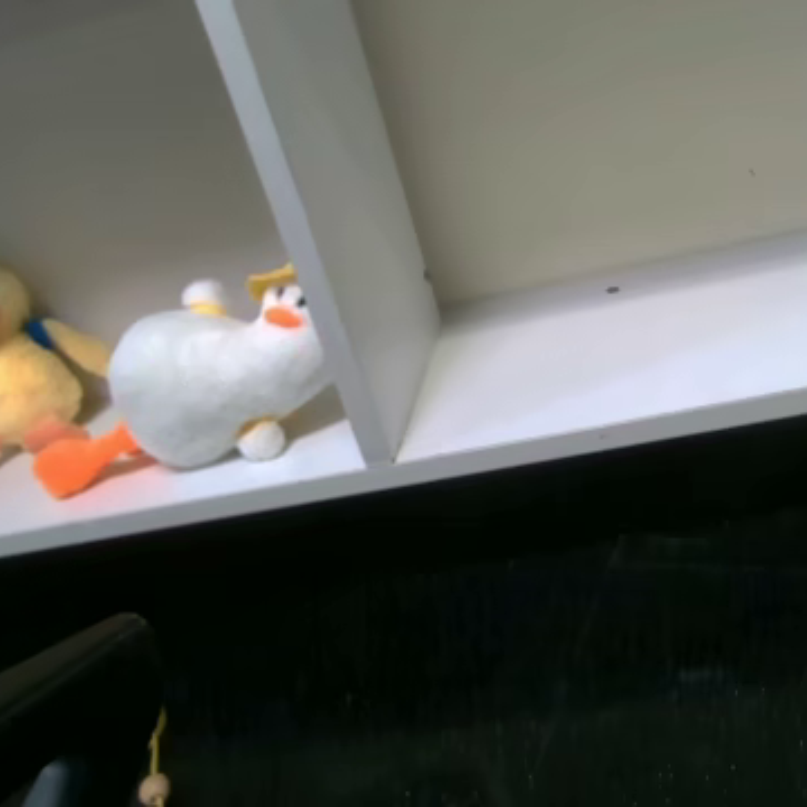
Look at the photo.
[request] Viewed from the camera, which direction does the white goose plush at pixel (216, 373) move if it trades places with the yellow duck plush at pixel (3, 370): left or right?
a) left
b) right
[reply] a
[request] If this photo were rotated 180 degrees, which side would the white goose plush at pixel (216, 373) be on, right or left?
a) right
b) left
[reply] a
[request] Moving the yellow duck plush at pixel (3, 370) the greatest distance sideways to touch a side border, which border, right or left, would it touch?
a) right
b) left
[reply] a
